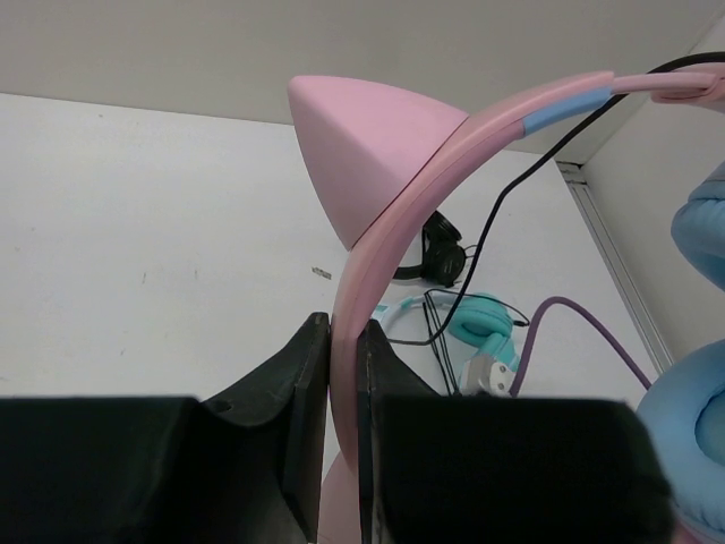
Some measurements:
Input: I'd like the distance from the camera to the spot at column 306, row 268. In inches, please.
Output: approximately 25.7 inches
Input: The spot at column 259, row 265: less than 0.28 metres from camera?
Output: no
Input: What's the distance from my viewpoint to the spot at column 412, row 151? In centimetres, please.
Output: approximately 11.0 centimetres
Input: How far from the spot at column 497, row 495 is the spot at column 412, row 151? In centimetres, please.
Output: approximately 9.2 centimetres
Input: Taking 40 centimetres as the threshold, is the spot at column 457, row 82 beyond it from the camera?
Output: yes
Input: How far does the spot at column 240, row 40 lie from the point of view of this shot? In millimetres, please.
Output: approximately 639 millimetres
